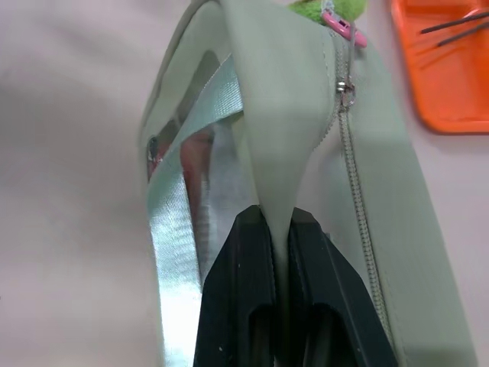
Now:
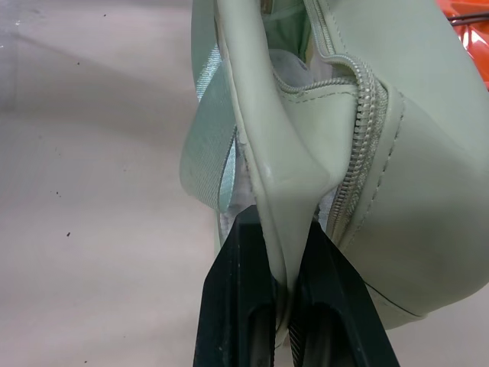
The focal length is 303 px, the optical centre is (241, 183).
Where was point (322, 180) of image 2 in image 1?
moved
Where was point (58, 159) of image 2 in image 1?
out of view
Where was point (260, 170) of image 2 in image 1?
moved
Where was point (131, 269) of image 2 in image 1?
[57, 334]
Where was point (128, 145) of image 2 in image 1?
[61, 192]
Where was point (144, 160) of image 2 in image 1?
[77, 213]
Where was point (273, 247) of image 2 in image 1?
moved
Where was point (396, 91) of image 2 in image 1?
moved
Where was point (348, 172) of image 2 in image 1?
moved
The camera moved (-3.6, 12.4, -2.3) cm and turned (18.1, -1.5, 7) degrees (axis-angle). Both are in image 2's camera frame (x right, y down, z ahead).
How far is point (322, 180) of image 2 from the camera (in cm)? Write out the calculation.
In image 1: it moved, so can't triangulate
Depth: about 6.3 cm
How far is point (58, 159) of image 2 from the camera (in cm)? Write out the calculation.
In image 1: out of view, so can't triangulate
Depth: about 22.4 cm
